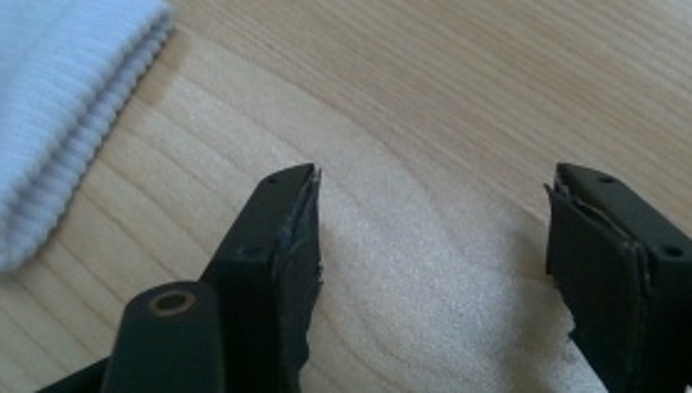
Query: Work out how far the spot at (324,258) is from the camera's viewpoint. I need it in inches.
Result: 4.5 in.
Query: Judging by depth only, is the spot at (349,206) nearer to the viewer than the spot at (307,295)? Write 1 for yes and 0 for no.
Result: 0
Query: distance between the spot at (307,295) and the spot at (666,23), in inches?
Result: 4.5 in.
